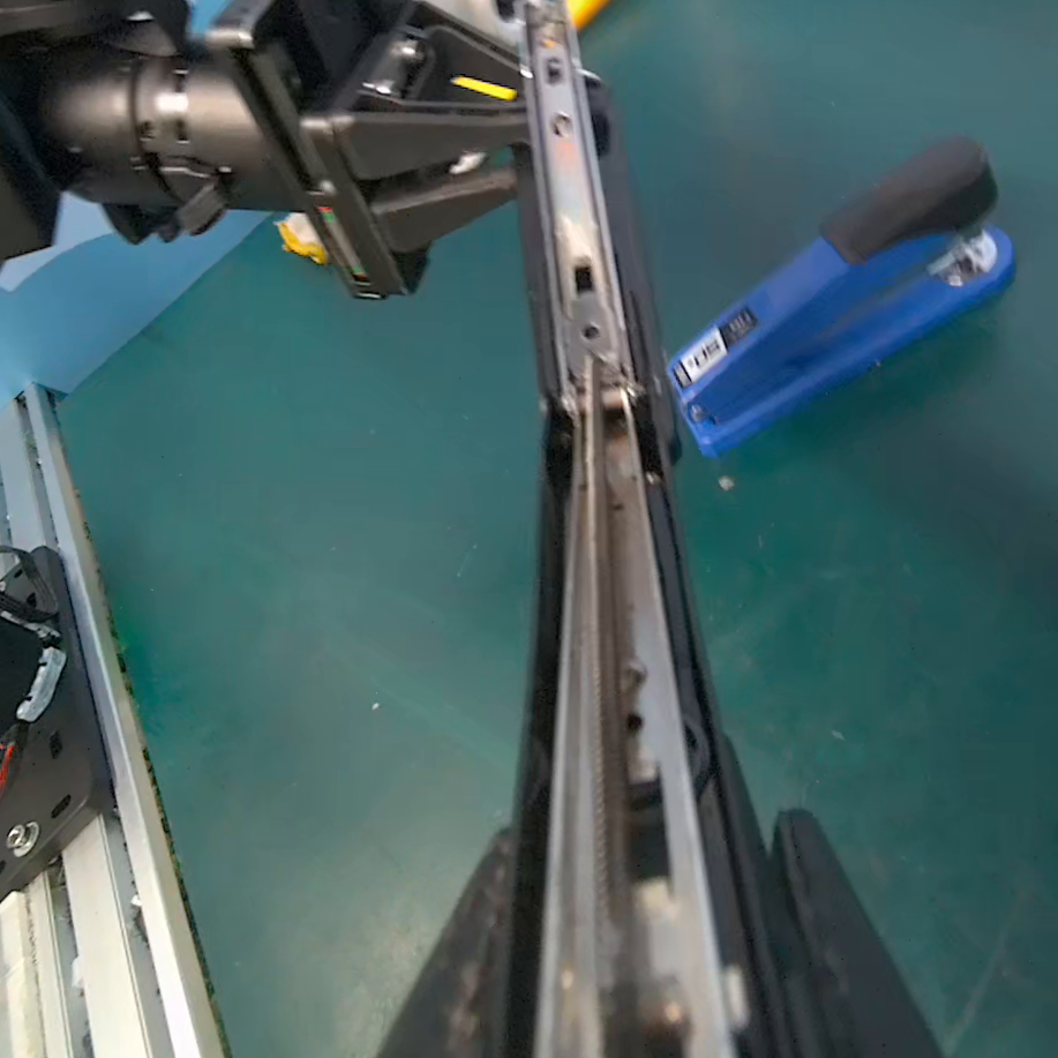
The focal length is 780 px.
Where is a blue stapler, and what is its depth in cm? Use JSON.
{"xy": [900, 261], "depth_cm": 30.4}
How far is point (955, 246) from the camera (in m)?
0.331
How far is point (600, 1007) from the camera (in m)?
0.067
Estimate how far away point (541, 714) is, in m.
0.090
